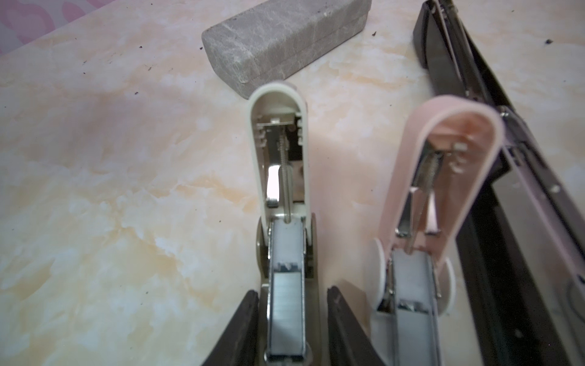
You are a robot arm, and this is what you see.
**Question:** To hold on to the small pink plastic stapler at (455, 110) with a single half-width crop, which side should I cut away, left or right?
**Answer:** left

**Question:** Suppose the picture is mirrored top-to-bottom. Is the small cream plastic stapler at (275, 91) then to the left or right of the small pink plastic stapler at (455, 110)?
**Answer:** left

